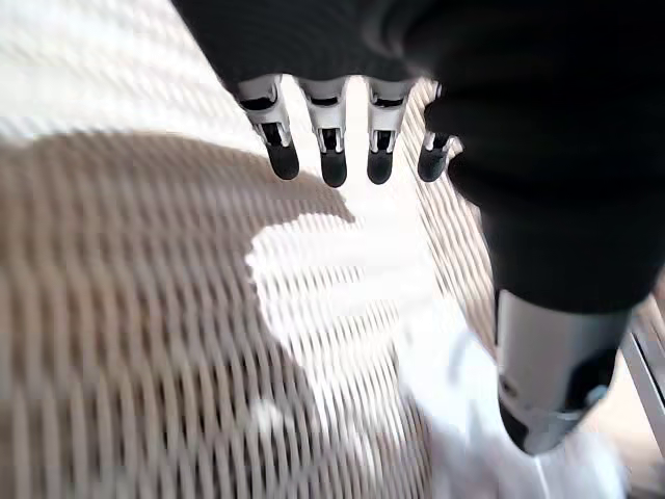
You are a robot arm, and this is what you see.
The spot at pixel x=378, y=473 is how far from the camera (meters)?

0.175m

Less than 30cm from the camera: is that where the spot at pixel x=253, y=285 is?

yes

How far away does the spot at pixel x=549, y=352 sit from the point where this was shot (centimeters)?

6.7cm

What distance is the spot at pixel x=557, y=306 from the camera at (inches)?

2.4in

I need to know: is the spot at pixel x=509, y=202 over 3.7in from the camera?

no

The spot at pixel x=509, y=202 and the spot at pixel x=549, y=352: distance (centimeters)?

3.4cm

